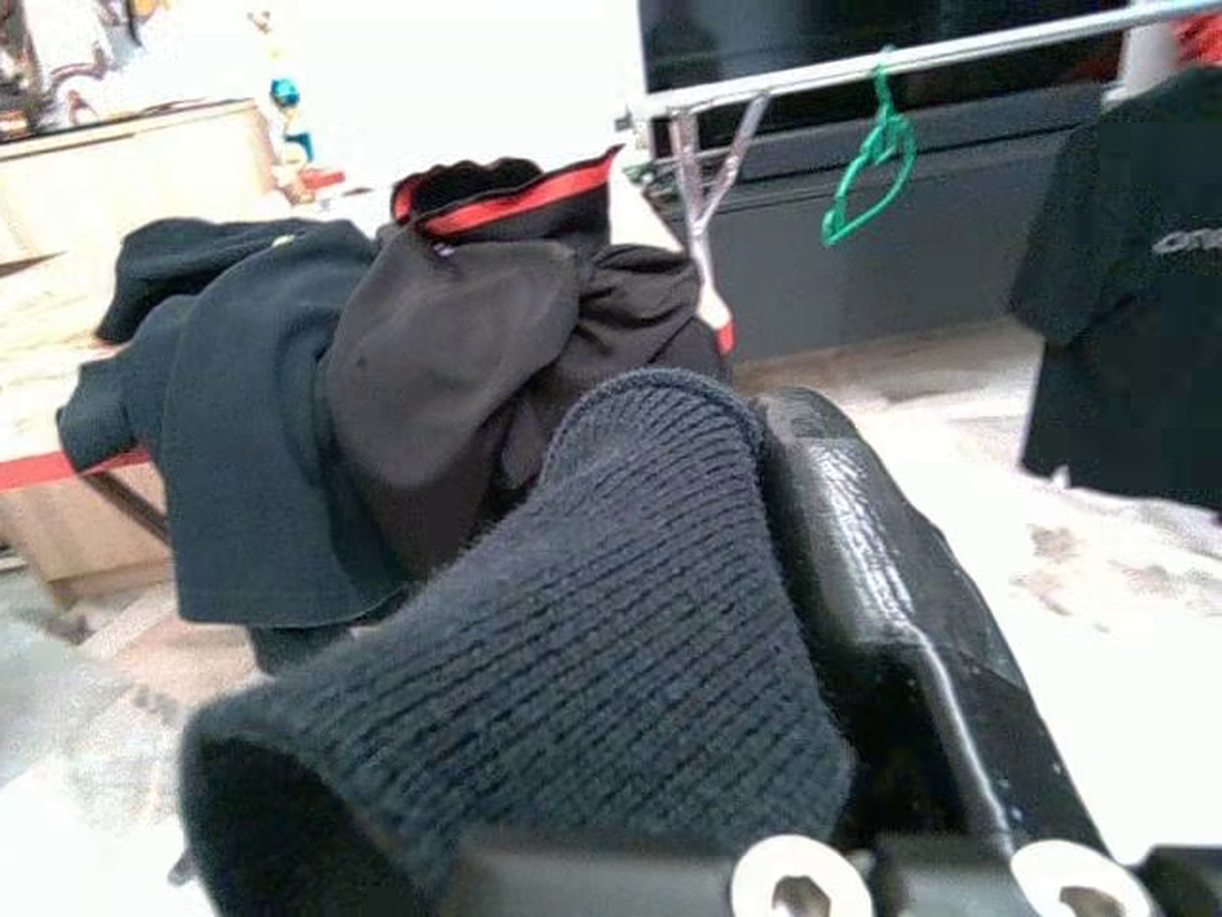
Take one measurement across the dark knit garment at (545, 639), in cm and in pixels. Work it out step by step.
Real span ≈ 5.0 cm
Edges: (215, 703), (785, 594)
Span in pixels = √((785 - 215)² + (703 - 594)²) = 580 px
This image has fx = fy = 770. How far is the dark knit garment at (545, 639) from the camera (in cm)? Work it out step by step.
Depth = focal length × real span / span in pixels = 770 × 5.0 / 580 = 6.6 cm
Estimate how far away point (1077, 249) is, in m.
1.062
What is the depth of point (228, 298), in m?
0.459
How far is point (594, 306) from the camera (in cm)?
44.3
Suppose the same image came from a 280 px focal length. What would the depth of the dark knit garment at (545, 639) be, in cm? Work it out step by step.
Depth = focal length × real span / span in pixels = 280 × 5.0 / 580 = 2.4 cm
